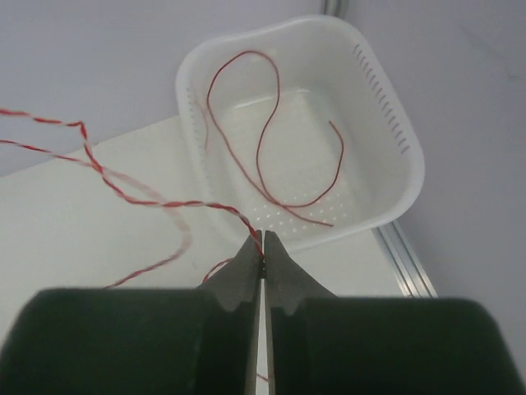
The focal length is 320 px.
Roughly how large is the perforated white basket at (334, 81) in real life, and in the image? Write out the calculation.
True size ≈ 32.1 cm
Opposite edges: (193, 161), (400, 104)
Size in pixels = √((400 - 193)² + (161 - 104)²) = 215 px
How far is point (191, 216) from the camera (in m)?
0.585
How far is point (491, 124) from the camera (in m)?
0.341
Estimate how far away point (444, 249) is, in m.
0.491
